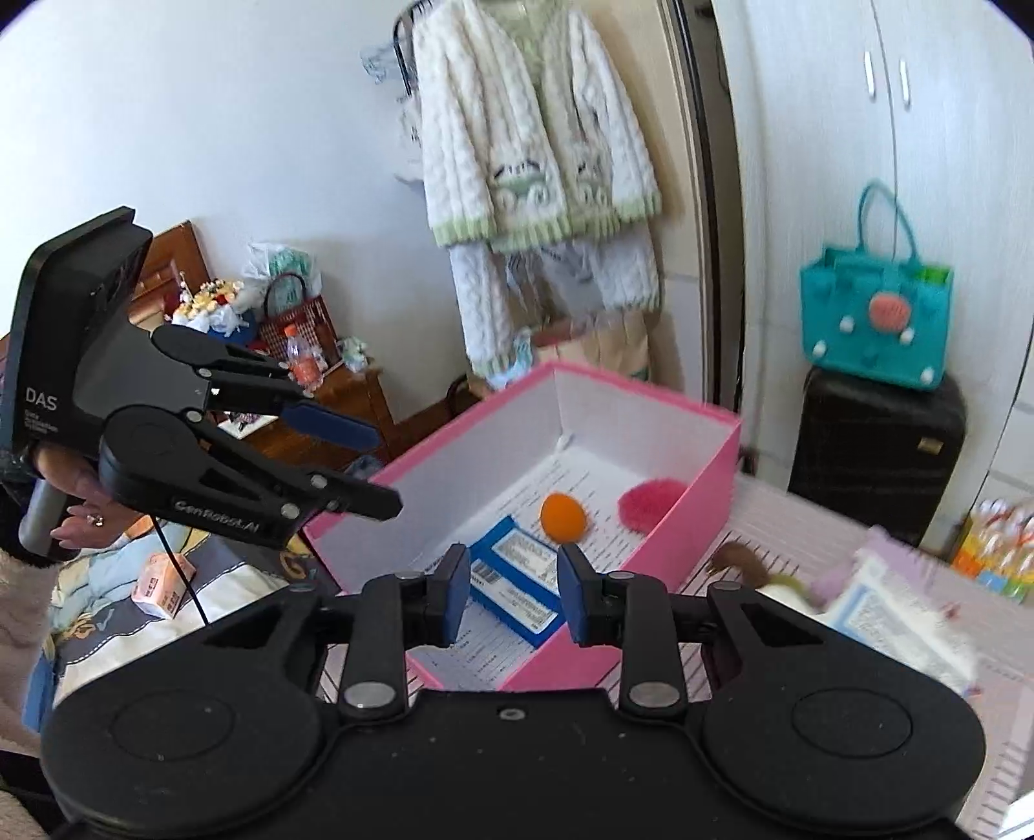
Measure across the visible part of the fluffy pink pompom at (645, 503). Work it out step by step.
Actual span ≈ 5.5 cm
Edges: (626, 526), (666, 479)
Apparent span = sqrt((666 - 626)^2 + (526 - 479)^2) = 62 px
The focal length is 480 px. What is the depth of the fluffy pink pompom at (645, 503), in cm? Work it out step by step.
Distance from the camera = focal length * actual span / apparent span = 480 * 5.5 / 62 = 42.6 cm
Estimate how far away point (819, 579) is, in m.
0.308
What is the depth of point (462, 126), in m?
0.811
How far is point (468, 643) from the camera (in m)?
0.359
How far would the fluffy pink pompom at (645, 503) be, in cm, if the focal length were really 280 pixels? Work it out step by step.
Distance from the camera = focal length * actual span / apparent span = 280 * 5.5 / 62 = 24.8 cm
